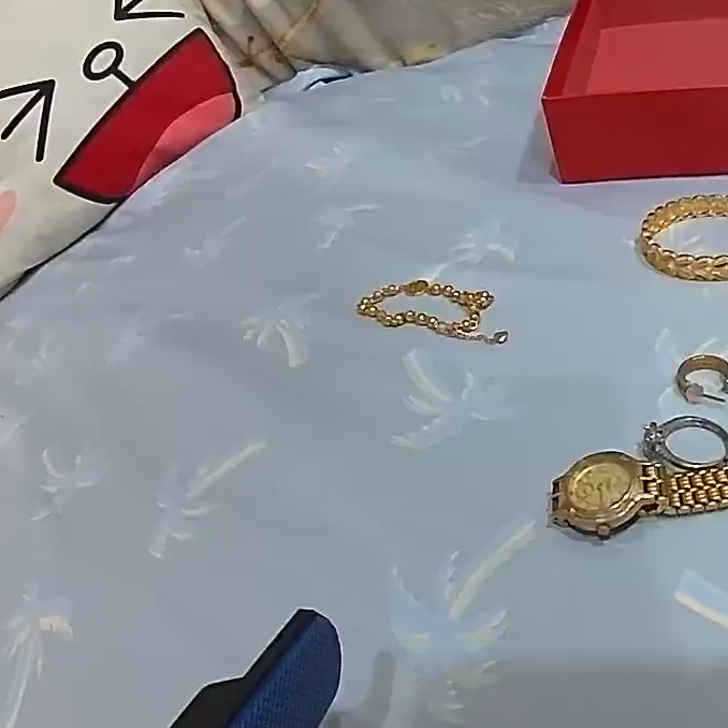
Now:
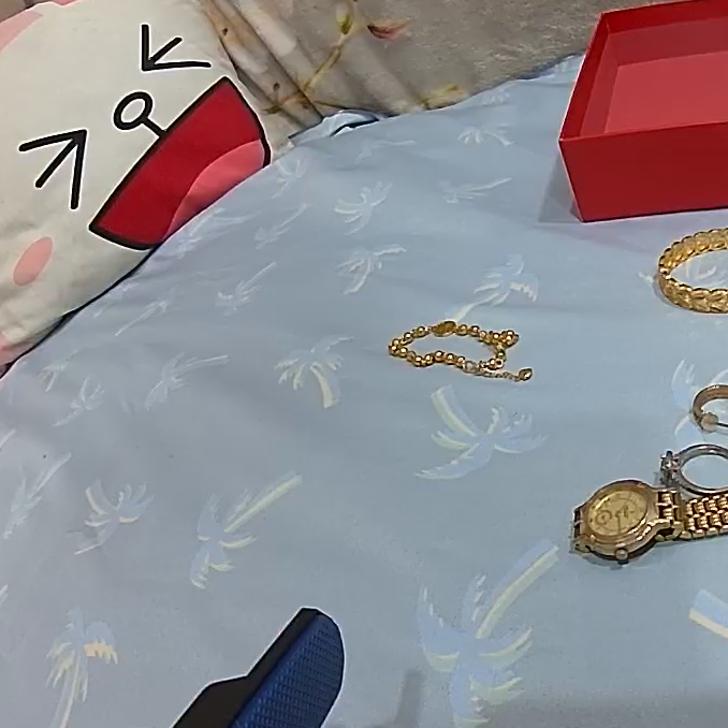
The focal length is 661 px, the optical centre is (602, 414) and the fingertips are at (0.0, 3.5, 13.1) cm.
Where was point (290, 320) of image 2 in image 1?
[258, 277]
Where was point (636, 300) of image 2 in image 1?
[617, 264]
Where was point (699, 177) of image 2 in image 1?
[684, 143]
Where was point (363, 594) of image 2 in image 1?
[332, 569]
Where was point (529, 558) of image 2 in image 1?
[506, 533]
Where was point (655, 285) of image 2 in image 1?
[637, 250]
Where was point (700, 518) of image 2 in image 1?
[685, 493]
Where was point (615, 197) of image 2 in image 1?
[597, 159]
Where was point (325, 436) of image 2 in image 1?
[292, 399]
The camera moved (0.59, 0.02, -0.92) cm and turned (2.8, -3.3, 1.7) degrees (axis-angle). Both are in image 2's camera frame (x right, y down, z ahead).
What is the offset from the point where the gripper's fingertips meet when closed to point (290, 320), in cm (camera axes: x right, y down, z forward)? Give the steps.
In image 1: (258, 277)
Lens distortion: too large to triangulate
Depth by eye ≈ 30.7 cm
Right of the camera ≈ -15.9 cm
Down from the camera ≈ -4.8 cm
From the fingertips = (right, down, depth) - fingertips = (-15.9, -4.8, 30.7) - (0.0, 3.5, 13.1) = (-15.9, -8.3, 17.6) cm
Between the fingers? no
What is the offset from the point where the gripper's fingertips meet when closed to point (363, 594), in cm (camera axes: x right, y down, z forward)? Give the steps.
In image 1: (332, 569)
Lens distortion: too large to triangulate
Depth by eye ≈ 17.4 cm
Right of the camera ≈ -6.8 cm
Down from the camera ≈ 5.1 cm
From the fingertips = (right, down, depth) - fingertips = (-6.8, 5.1, 17.4) - (0.0, 3.5, 13.1) = (-6.8, 1.6, 4.3) cm
Between the fingers? no
